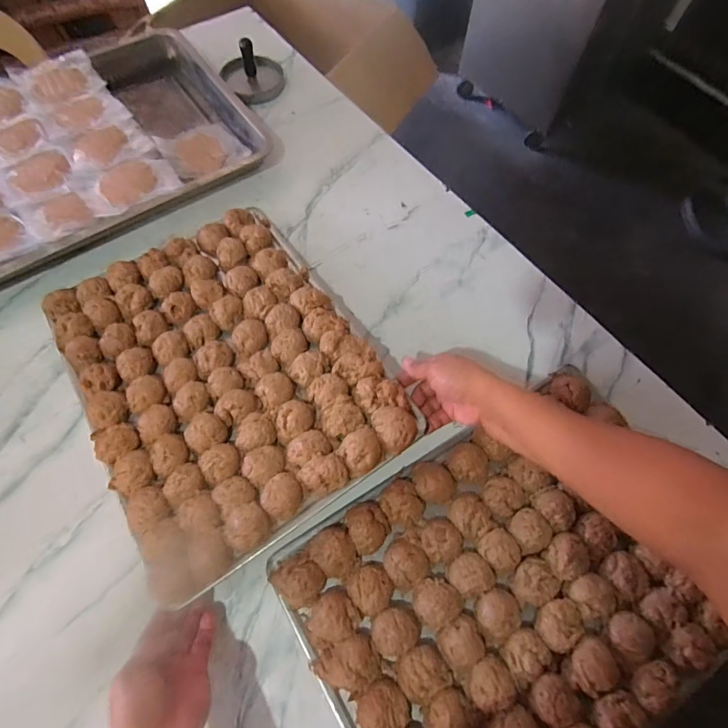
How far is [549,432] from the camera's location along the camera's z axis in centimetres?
36.8

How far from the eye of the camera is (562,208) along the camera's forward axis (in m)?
1.80

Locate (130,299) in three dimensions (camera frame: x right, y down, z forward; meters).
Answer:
(-0.315, -0.087, 0.590)

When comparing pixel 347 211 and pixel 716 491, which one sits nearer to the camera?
pixel 716 491

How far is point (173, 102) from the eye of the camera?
31.19 inches

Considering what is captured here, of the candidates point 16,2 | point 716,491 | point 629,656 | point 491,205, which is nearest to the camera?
point 716,491

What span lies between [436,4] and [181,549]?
205.4cm

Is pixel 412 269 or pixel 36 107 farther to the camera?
pixel 36 107

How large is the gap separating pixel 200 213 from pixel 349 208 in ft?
0.76

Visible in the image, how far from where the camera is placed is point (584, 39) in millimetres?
1351

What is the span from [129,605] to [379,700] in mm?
276

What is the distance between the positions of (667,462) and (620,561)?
0.705 feet

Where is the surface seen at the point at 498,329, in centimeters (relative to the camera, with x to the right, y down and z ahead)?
(18.6, -4.8, 60.1)

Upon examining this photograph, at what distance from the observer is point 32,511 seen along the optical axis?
48.6cm

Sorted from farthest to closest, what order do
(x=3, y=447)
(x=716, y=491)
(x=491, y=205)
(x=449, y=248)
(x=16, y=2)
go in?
1. (x=491, y=205)
2. (x=16, y=2)
3. (x=449, y=248)
4. (x=3, y=447)
5. (x=716, y=491)

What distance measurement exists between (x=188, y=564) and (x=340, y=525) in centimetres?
15.7

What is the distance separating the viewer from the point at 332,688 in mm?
425

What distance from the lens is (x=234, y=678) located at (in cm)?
43.1

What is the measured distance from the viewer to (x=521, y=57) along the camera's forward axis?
1.57 meters

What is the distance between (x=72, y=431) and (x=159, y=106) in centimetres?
60.9

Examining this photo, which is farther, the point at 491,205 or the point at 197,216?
the point at 491,205

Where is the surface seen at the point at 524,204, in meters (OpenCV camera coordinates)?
(0.682, -0.679, 1.852)

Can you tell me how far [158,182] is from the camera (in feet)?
2.16
